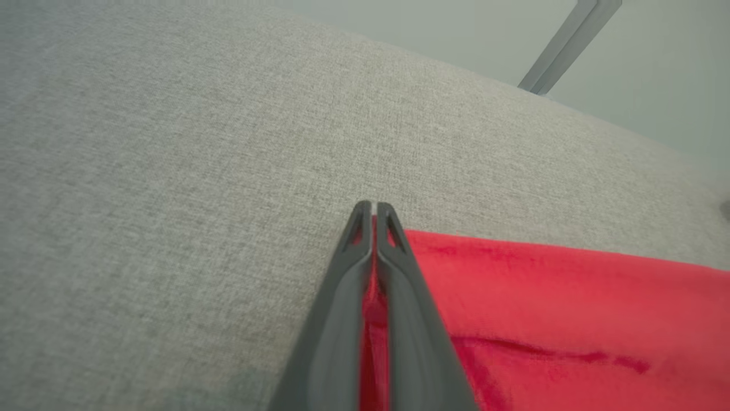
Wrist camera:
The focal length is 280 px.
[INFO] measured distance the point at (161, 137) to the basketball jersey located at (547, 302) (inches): 6.5
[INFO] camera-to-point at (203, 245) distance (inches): 3.6
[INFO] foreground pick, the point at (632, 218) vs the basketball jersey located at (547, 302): basketball jersey located at (547, 302)
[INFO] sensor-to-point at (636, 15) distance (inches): 16.0
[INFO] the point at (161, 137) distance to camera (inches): 4.3
